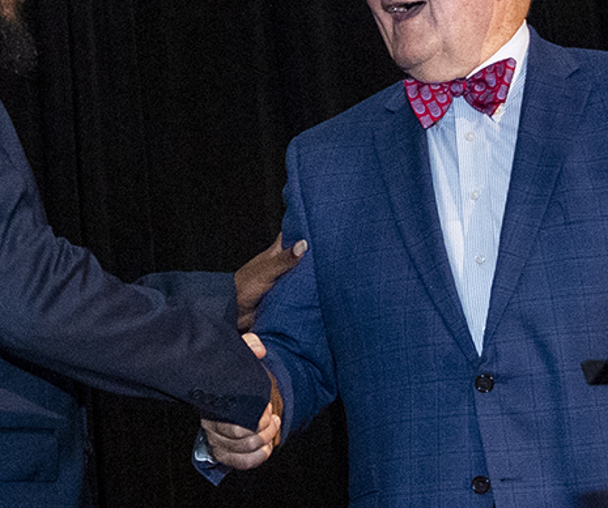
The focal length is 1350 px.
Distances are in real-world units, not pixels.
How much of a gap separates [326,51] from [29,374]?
217cm

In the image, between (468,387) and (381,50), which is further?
(381,50)

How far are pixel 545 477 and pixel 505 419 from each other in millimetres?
97

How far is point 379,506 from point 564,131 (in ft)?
2.11

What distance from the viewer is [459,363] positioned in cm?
201

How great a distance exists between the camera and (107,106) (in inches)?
145

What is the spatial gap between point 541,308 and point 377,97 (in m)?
0.60

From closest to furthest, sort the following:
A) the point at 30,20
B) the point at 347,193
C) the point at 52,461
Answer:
1. the point at 52,461
2. the point at 347,193
3. the point at 30,20

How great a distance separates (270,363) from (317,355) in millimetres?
117

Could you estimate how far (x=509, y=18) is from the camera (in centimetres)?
238

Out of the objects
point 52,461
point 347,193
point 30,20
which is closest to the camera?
point 52,461

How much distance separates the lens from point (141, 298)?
75.4 inches

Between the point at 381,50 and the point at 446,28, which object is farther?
the point at 381,50

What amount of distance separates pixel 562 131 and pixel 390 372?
46 centimetres

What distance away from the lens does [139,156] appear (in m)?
3.67

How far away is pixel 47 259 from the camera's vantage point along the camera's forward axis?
183 centimetres

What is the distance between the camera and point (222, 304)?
2.11 metres

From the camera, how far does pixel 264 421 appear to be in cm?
207

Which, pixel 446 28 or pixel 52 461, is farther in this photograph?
pixel 446 28

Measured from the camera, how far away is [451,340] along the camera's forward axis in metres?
2.03

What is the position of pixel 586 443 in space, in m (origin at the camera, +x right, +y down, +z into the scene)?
(0.40, 0.27, 1.94)

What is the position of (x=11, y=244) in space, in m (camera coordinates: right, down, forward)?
(-0.39, -0.01, 1.79)

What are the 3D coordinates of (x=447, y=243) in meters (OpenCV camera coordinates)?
(0.23, -0.02, 2.13)
